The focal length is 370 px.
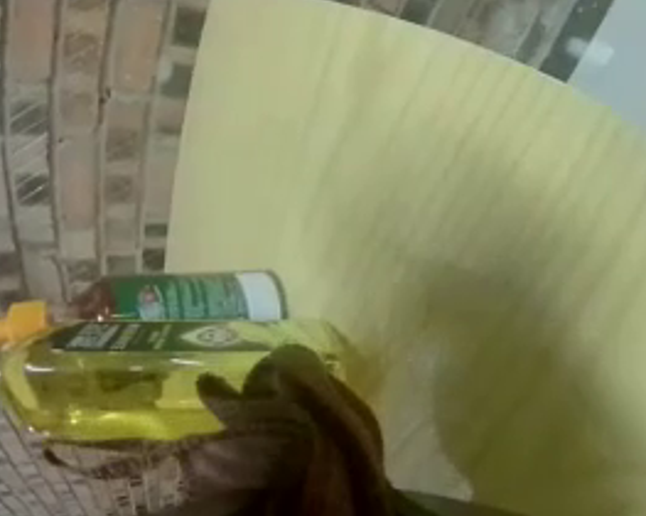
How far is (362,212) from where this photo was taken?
16.6 cm

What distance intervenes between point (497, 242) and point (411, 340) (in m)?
0.05

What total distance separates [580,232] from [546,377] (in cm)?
4.2

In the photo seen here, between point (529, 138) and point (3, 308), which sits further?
point (3, 308)

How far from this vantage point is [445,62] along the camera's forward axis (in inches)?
4.93

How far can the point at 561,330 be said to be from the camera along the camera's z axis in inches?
3.54

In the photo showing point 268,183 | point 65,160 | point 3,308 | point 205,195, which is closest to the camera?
point 268,183

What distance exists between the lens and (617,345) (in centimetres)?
7.6

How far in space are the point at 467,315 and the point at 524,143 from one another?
0.06 metres

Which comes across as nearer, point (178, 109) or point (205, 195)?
point (205, 195)

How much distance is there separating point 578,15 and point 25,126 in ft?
3.21

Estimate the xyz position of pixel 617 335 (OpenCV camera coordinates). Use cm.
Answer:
(7.4, 1.8, 7.6)

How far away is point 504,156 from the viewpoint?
0.11 metres

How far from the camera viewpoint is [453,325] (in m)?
0.12

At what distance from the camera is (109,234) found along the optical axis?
535 mm

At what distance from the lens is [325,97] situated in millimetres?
192

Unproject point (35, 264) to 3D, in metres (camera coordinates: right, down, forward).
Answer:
(-0.446, -0.001, 0.499)

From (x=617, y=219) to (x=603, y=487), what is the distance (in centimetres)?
7.2

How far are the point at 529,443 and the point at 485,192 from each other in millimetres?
80

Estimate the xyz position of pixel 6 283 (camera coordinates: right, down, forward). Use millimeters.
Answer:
(-504, 27, 490)

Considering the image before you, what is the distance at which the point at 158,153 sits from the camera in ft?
1.63

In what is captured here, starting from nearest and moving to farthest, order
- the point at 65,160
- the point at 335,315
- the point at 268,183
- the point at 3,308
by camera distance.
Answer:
the point at 335,315 < the point at 268,183 < the point at 65,160 < the point at 3,308

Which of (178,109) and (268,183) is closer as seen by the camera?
(268,183)
